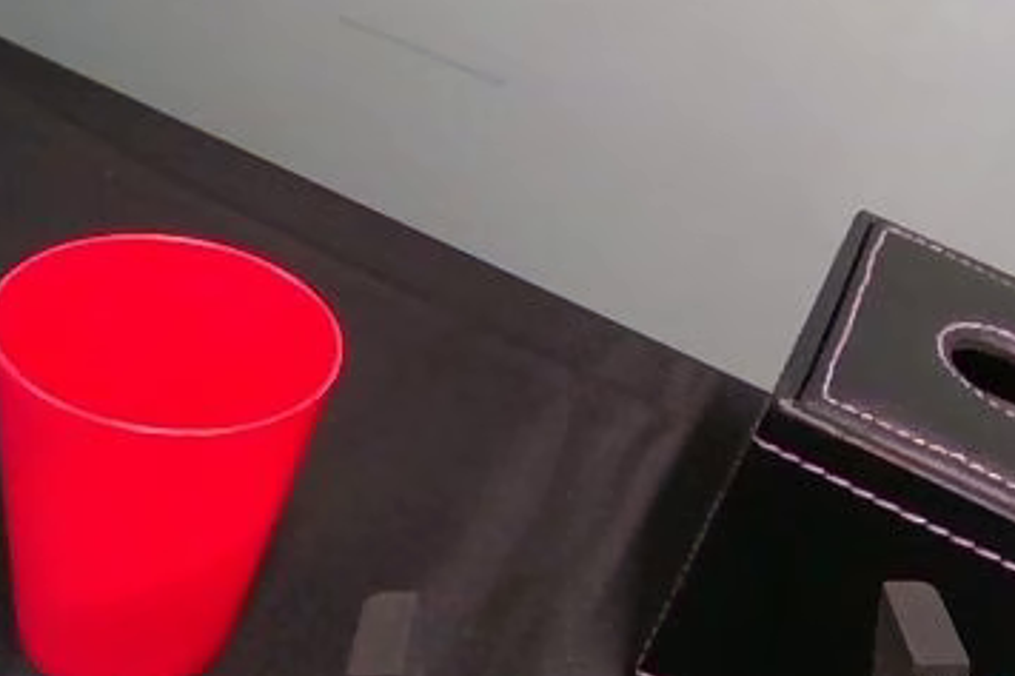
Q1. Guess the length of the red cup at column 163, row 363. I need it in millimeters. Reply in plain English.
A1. Based on the photo, the length of the red cup at column 163, row 363 is estimated at 92 mm.

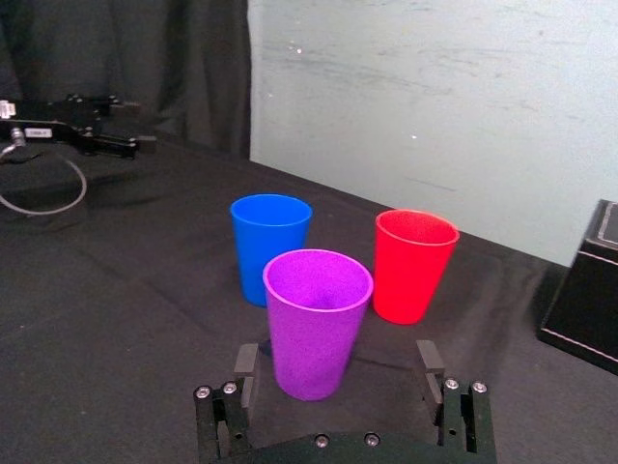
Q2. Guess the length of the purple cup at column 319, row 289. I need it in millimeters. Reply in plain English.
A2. Based on the photo, the length of the purple cup at column 319, row 289 is estimated at 94 mm.

